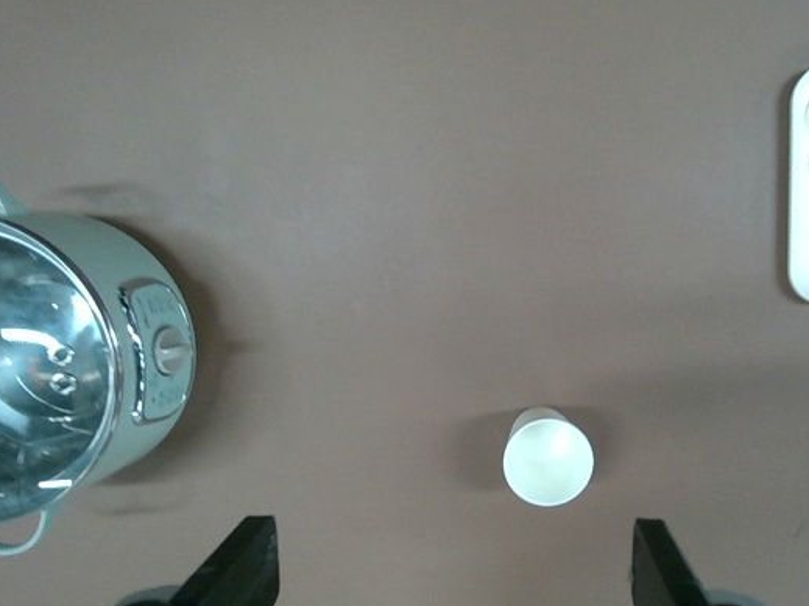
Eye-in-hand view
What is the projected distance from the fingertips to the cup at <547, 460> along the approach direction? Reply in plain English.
0.346 m.

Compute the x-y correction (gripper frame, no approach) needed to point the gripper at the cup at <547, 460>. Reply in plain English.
Shift 0.057 m right and 0.086 m down.

